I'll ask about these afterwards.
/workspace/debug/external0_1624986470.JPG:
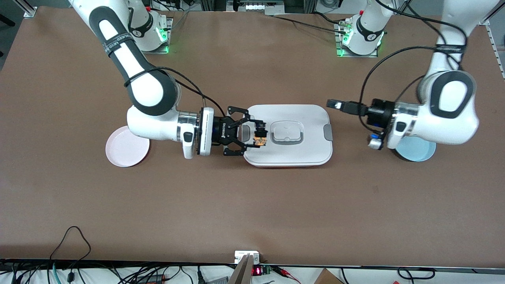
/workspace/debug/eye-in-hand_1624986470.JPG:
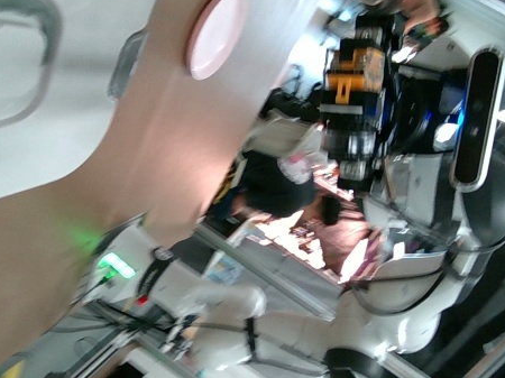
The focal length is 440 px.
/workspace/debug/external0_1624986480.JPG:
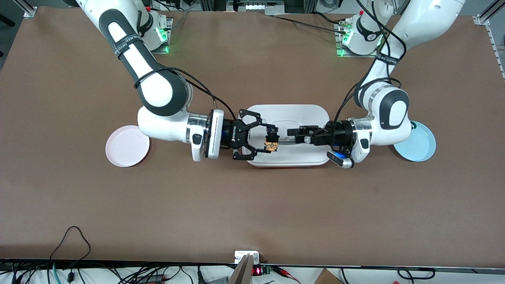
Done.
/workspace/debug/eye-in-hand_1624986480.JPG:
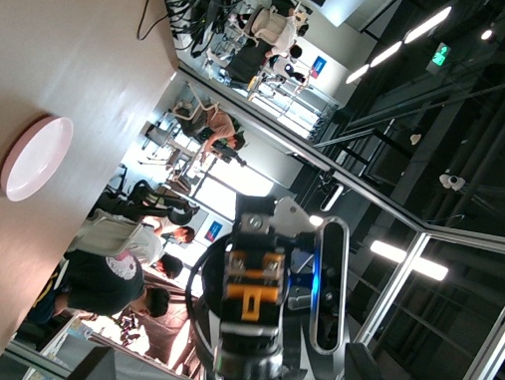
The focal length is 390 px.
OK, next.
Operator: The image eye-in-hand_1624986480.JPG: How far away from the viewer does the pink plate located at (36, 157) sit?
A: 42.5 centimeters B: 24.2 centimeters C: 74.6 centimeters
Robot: C
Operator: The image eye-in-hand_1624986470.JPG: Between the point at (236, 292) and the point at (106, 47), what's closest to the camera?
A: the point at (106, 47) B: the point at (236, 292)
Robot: A
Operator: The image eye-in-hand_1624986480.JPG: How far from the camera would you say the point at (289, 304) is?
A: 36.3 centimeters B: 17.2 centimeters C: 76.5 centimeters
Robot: A
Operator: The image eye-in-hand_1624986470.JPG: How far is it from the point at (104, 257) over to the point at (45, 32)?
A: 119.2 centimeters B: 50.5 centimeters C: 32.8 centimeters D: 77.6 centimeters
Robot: D
